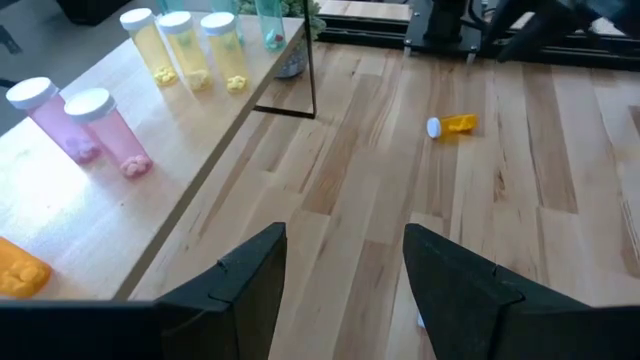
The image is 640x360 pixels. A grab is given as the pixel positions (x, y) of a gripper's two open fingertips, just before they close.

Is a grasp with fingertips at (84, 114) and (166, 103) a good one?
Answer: No

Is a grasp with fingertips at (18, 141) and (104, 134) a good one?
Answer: No

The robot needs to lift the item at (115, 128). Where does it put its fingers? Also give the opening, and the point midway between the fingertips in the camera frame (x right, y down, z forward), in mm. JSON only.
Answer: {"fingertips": [[78, 157], [148, 120]], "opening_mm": 49, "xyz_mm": [-141, -30, 218]}

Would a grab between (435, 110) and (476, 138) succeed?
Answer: Yes

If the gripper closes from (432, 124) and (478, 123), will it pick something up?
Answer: No

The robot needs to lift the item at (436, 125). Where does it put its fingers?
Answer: [[445, 109], [464, 140]]

